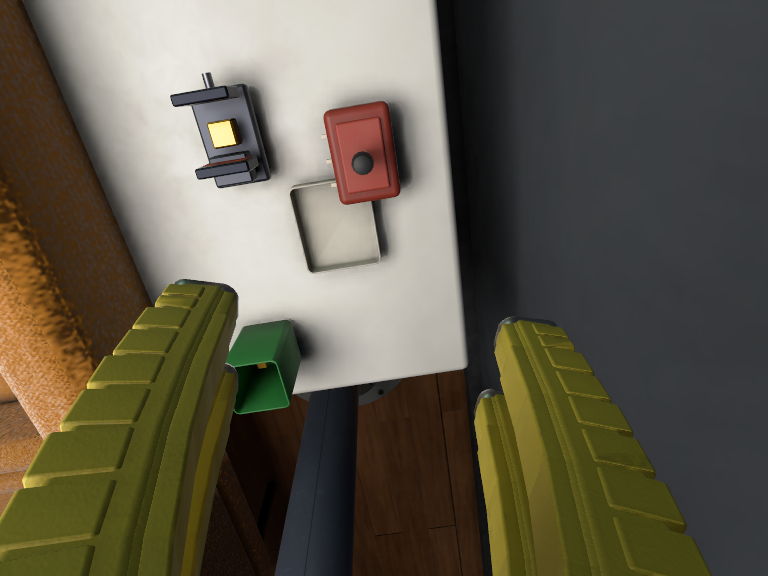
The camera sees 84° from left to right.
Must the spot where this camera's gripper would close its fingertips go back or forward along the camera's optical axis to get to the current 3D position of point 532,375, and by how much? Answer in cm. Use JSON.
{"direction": "back", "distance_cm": 3.2}

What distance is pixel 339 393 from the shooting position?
48.47 inches

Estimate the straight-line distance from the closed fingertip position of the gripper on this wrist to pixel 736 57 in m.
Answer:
0.337

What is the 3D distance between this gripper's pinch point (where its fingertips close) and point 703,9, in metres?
0.368

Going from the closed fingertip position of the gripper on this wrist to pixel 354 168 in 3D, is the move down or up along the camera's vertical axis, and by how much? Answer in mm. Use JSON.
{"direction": "up", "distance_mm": 170}

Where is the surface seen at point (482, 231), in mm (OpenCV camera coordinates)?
(271, -155, 1180)

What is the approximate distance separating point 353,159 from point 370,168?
2.3 cm

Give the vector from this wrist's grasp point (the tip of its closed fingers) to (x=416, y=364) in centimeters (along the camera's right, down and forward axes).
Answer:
(6.7, 11.8, 65.6)

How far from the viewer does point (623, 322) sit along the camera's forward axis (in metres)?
0.494

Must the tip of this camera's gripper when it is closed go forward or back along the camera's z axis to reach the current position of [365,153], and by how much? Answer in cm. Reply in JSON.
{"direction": "forward", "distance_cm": 37.7}

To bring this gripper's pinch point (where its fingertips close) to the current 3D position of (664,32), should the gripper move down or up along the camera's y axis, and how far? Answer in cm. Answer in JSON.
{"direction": "up", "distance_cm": 23.6}

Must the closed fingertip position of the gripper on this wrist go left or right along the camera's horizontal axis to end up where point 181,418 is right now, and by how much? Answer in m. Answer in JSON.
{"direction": "left", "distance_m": 0.032}

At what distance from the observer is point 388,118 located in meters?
0.574

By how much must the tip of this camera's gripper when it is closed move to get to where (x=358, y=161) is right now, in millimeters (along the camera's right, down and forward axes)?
(-24, -177, 371)

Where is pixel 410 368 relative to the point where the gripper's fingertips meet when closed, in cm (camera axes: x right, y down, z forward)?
(5.6, 12.6, 66.0)

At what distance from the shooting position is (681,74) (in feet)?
1.124

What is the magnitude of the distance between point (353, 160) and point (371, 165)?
0.074ft

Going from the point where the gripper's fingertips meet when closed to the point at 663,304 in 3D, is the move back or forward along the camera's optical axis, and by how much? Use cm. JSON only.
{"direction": "forward", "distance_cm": 26.9}

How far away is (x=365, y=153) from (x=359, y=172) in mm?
24

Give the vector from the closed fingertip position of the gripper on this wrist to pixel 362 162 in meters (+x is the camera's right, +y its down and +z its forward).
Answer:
(-0.019, -0.176, 0.371)
